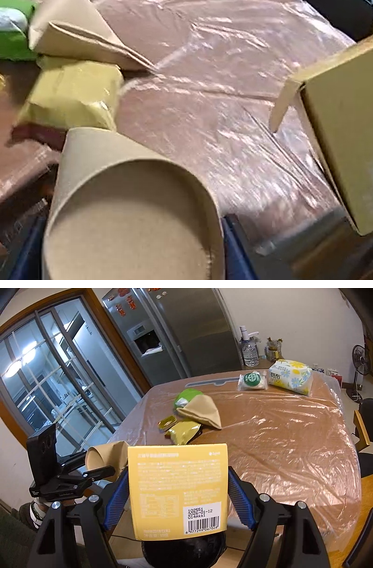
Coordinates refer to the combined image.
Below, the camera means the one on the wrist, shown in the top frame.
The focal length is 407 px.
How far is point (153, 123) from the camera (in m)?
0.286
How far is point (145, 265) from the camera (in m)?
0.080
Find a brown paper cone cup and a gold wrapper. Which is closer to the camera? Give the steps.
Brown paper cone cup: pixel (133, 260), depth ≈ 7.9 cm
Gold wrapper: pixel (74, 91), depth ≈ 25.8 cm
Depths: 7.9 < 25.8
Closer to the camera: brown paper cone cup
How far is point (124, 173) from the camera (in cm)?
9.2
